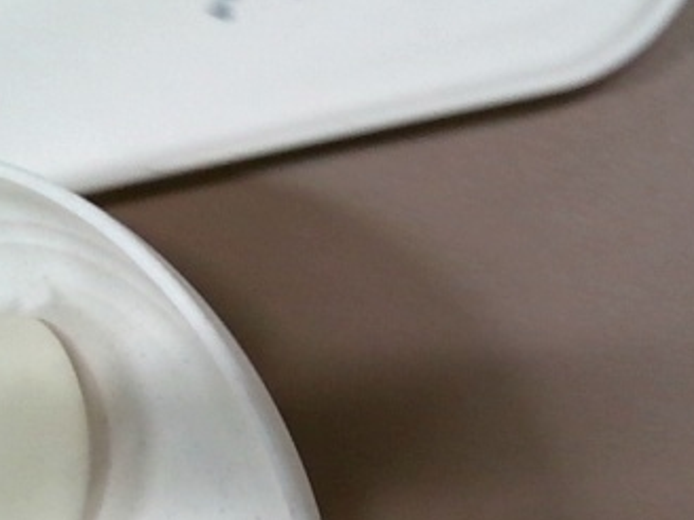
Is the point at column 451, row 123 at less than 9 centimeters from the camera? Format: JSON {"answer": false}
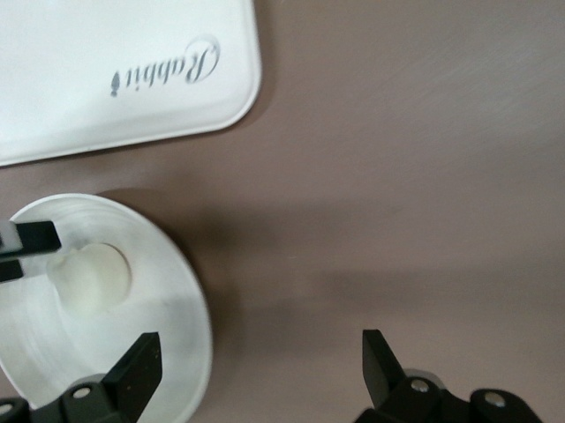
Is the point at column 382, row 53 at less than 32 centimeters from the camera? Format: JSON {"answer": true}
